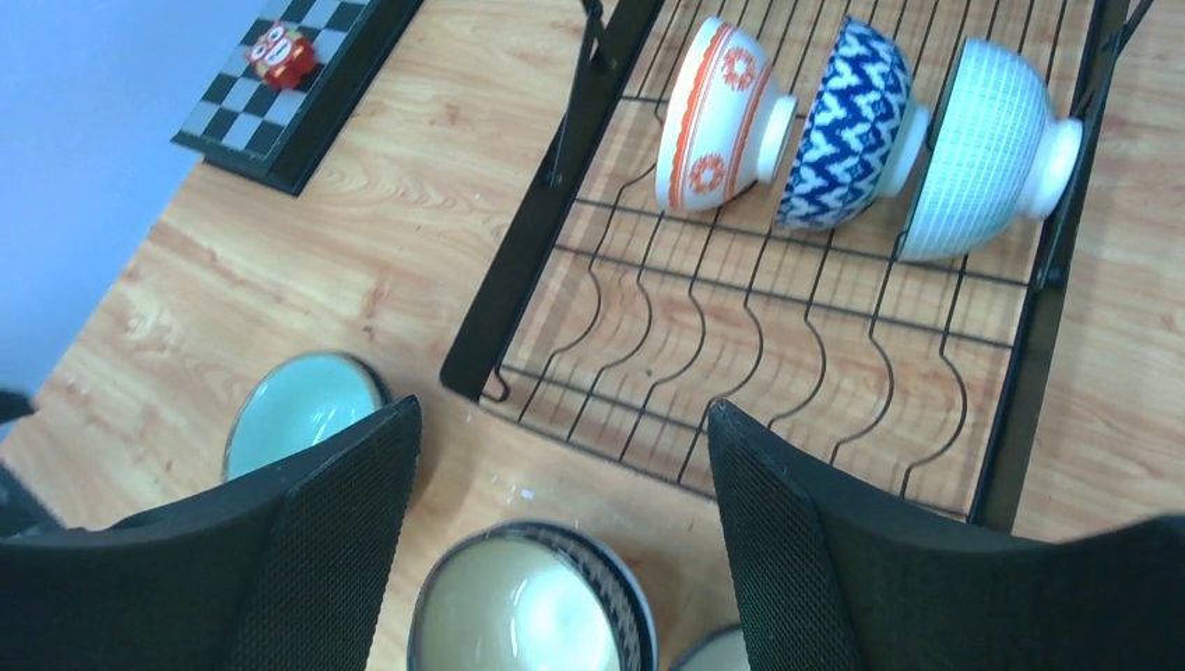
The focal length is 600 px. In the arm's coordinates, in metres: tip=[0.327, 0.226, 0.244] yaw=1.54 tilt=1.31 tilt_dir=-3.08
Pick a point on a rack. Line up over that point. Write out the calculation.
Rack: pixel (651, 311)
Spot straight below the gripper: (702, 521)
Error right in the picture ≈ -0.023 m
Error up in the picture ≈ 0.134 m
Picture right, in the arm's axes = (cos(yaw), sin(yaw)) = (cos(1.54), sin(1.54)) = (0.031, 1.000)
Picture up, in the arm's axes = (-sin(yaw), cos(yaw)) = (-1.000, 0.031)
Move = error right × picture right + error up × picture up = -0.023 × (0.031, 1.000) + 0.134 × (-1.000, 0.031) = (-0.135, -0.019) m
Target = tip + move = (0.327, 0.226) + (-0.135, -0.019) = (0.192, 0.207) m
Distance to move = √((-0.135)² + (-0.019)²) = 0.136 m
Lined up before the move (within 0.02 m)? 0.136 ≥ 0.02, so no
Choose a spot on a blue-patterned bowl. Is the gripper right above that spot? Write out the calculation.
Blue-patterned bowl: pixel (865, 126)
Spot straight below the gripper: (702, 521)
Error right in the picture ≈ 0.106 m
Error up in the picture ≈ 0.161 m
Picture right, in the arm's axes = (cos(yaw), sin(yaw)) = (cos(1.54), sin(1.54)) = (0.031, 1.000)
Picture up, in the arm's axes = (-sin(yaw), cos(yaw)) = (-1.000, 0.031)
Move = error right × picture right + error up × picture up = 0.106 × (0.031, 1.000) + 0.161 × (-1.000, 0.031) = (-0.158, 0.111) m
Target = tip + move = (0.327, 0.226) + (-0.158, 0.111) = (0.169, 0.337) m
Distance to move = √((-0.158)² + 0.111²) = 0.193 m
Lined up (within 0.02 m)? 0.193 ≥ 0.02, so no
